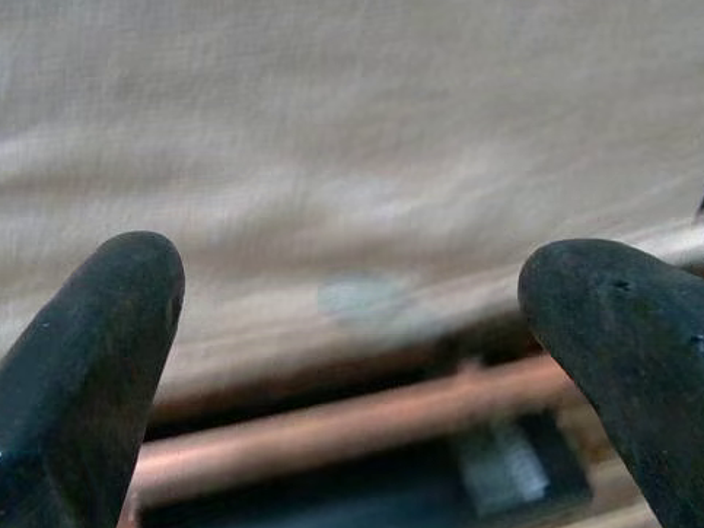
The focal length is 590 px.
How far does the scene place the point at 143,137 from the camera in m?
0.143

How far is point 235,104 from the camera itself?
146mm

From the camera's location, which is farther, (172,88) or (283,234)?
(283,234)

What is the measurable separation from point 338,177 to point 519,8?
6.7cm

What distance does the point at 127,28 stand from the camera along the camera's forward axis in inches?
4.94

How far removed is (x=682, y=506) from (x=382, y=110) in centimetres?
11.9

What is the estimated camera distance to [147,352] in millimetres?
82

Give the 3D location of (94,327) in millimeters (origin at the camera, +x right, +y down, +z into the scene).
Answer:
(-31, 8, 68)

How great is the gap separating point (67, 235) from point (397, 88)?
0.322 feet

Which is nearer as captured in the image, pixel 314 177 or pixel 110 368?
pixel 110 368

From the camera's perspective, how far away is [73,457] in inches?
2.41

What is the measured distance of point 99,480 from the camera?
0.067 metres

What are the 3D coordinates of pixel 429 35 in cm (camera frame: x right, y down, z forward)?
(2.0, -6.0, 15.0)

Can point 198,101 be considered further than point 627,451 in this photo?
Yes

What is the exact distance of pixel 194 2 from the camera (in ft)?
0.417

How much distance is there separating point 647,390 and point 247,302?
135mm

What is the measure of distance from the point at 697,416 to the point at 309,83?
0.115 m

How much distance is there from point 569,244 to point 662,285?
0.068ft

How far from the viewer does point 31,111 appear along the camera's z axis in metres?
0.131

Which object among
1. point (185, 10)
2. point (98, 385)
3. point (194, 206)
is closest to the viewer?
point (98, 385)

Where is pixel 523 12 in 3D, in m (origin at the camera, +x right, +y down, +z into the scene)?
(0.046, -0.068, 0.154)

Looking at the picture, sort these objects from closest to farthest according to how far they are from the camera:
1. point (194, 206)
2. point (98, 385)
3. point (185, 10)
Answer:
point (98, 385) → point (185, 10) → point (194, 206)

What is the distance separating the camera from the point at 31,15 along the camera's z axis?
119mm
